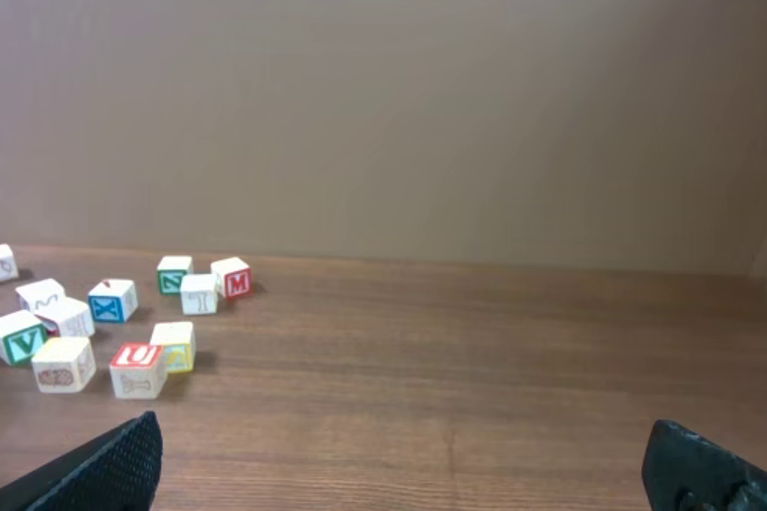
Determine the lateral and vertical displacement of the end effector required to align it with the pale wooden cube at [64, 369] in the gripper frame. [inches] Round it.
left 10, down 6
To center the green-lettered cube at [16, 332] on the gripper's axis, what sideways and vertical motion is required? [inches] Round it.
left 12, down 6
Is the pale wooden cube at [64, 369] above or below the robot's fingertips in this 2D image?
above
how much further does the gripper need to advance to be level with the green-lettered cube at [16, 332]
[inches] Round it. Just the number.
10
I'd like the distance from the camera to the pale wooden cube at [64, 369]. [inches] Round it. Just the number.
15
